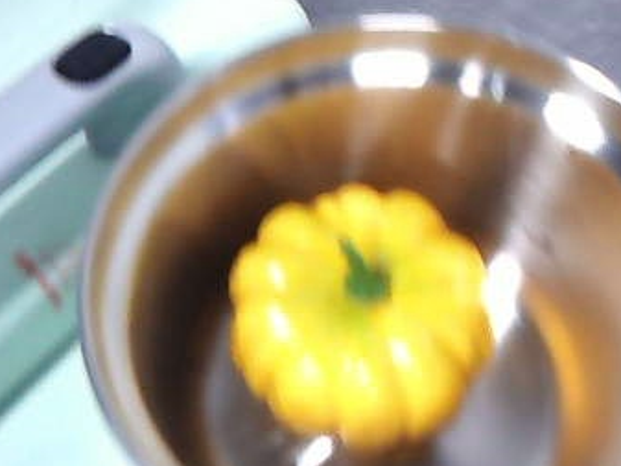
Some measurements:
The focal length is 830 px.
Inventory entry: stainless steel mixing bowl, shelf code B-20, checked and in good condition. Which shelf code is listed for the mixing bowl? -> The mixing bowl's shelf code is B-20.
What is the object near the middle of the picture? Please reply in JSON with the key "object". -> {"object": "yellow ribbed pumpkin"}
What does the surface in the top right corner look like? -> It is a plain dark grey surface.
Do you know how wide the yellow ribbed pumpkin at pixel x=362, y=314 is? -> About 7.4 cm.
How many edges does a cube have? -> Twelve edges
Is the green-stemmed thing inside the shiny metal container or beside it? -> The green-stemmed thing is inside the shiny metal container.
